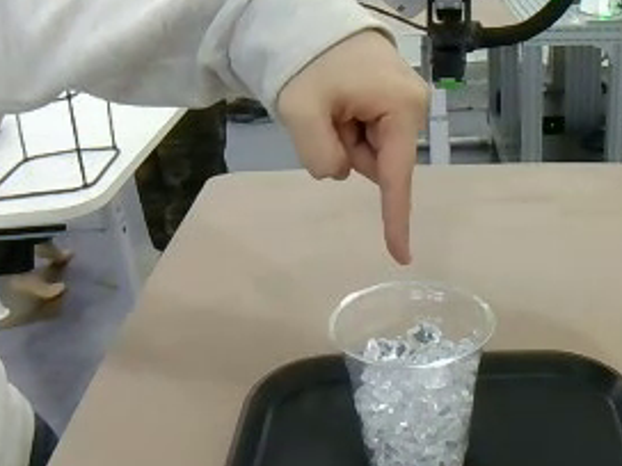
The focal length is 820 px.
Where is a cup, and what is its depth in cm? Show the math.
Location: (410, 391)
Edges: (349, 371), (474, 399)
Apparent size = sqrt((474 - 349)^2 + (399 - 371)^2) = 128 px
Physical size ≈ 7.2 cm
Distance = focal length * physical size / apparent size = 820 * 7.2 / 128 = 46.1 cm
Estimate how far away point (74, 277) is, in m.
2.574
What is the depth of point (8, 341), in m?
2.279
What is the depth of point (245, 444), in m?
0.514
